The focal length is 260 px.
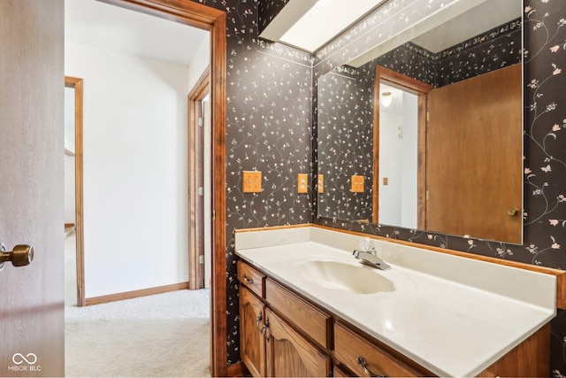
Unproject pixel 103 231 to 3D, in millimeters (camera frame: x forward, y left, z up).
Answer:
(2543, 1725, -409)

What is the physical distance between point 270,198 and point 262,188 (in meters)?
0.09

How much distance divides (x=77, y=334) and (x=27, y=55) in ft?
7.09

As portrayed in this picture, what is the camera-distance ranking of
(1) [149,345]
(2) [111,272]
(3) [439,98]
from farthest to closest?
(2) [111,272] > (1) [149,345] > (3) [439,98]

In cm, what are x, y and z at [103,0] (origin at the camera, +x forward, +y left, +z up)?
(129, 88, 92)

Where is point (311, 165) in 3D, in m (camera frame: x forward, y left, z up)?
(1.80, -0.20, 0.16)

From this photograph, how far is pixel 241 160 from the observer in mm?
1563

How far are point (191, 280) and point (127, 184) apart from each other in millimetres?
1209

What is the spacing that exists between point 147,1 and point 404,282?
5.77 ft

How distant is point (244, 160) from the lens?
1569 millimetres

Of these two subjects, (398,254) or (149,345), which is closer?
(398,254)

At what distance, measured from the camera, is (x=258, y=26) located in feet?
5.23

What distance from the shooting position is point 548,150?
82cm

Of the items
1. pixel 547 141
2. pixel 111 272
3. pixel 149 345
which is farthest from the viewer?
pixel 111 272

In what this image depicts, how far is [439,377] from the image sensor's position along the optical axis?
53 centimetres

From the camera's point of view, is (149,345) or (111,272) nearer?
(149,345)

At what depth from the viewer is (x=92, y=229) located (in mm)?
2488

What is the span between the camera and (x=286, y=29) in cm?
151

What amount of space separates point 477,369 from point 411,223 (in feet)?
2.47

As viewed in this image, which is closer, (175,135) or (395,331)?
(395,331)

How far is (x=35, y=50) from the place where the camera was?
724 millimetres

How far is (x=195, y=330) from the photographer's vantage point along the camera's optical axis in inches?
81.7

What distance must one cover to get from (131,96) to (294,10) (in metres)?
2.03
